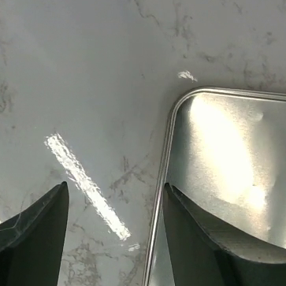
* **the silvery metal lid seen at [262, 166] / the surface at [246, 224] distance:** 0.042 meters
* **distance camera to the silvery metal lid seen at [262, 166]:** 0.199 meters
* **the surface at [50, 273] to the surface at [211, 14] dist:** 0.155 meters
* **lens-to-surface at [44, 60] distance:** 0.185 meters
